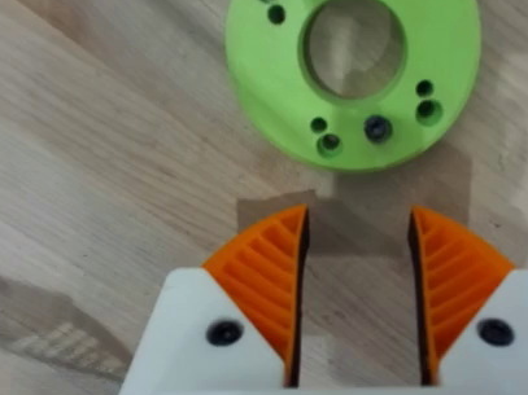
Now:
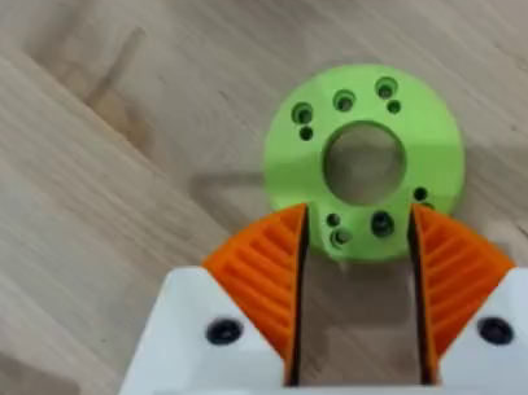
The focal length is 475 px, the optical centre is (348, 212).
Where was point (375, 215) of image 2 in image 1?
[370, 122]
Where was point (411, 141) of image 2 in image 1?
[414, 21]
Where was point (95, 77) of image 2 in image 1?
out of view
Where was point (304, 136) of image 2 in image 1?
[274, 18]
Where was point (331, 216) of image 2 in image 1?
[316, 121]
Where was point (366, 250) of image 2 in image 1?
[360, 159]
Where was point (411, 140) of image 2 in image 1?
[414, 19]
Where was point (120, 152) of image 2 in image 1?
[49, 43]
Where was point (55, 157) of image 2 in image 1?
out of view
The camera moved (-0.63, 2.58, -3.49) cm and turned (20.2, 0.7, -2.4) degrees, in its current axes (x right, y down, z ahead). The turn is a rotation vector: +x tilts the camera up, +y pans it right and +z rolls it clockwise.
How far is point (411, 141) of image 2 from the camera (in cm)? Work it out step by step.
In image 1: (414, 21)
Lens distortion: small
Without the rotation = (414, 21) rotated by (-20.2, -0.7, 2.4) degrees = (408, 200)
Disparity in y = 200 − 141 = 59 px
Pixels from centre = 200 − 212 = -12 px
Depth = (focal length × move down − pixels from centre × move ahead) / disparity = (475 × 2.58 − (-12) × (-3.49)) / 59 = (1225.5 − 41.88) / 59 = 1183.62 / 59 = 20.1 cm
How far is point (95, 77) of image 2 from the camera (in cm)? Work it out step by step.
In image 1: out of view, so can't triangulate
Estimated depth ≈ 23.1 cm
